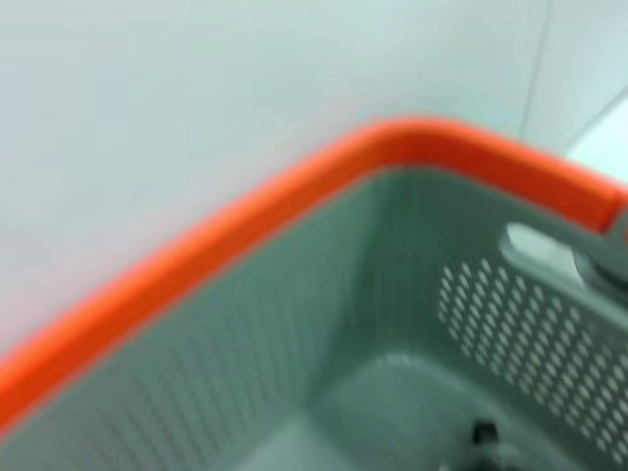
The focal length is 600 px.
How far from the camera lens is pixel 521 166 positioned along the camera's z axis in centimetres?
28.6

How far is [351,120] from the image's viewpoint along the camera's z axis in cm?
31.7

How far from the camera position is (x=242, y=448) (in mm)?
382

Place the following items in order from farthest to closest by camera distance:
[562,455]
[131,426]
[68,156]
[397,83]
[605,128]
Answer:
[605,128]
[562,455]
[397,83]
[131,426]
[68,156]

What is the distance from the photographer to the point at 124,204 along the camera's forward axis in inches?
9.60

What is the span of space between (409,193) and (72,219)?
0.582 feet

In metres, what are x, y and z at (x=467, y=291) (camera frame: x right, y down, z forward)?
(0.096, 0.031, 0.358)

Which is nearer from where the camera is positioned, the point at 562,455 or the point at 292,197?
the point at 292,197

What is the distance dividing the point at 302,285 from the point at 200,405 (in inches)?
3.34

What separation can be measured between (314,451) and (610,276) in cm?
20.9

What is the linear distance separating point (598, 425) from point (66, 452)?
28.2 cm

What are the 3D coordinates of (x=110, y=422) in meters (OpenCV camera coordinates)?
(-0.091, 0.084, 0.278)

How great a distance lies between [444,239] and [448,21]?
0.398ft

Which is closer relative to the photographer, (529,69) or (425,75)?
(425,75)

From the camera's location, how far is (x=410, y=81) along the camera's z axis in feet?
1.101

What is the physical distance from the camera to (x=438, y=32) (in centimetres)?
33.0

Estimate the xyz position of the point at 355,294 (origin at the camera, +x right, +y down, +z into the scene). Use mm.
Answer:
(30, 35, 373)

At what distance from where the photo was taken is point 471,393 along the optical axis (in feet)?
1.340

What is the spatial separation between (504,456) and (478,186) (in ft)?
0.601

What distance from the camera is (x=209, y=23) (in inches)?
8.95

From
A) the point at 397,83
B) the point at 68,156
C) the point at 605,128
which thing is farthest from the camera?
the point at 605,128

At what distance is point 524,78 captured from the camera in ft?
1.414
